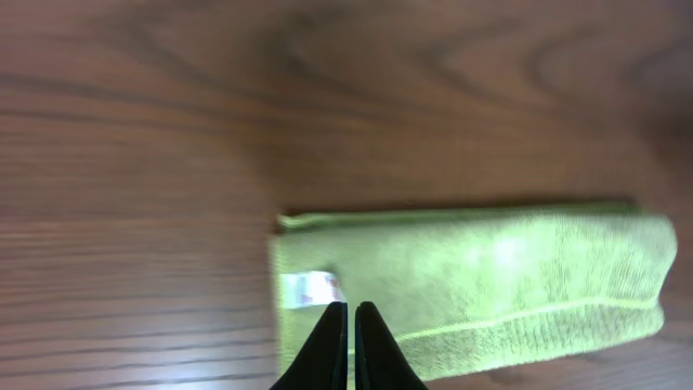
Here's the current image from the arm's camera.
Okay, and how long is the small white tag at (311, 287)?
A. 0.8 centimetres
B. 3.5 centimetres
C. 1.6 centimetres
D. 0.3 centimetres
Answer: B. 3.5 centimetres
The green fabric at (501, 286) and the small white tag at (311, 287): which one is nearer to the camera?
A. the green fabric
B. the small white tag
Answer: B. the small white tag
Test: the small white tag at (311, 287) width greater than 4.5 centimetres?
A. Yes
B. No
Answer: B. No
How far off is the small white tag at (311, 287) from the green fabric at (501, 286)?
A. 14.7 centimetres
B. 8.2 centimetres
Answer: A. 14.7 centimetres
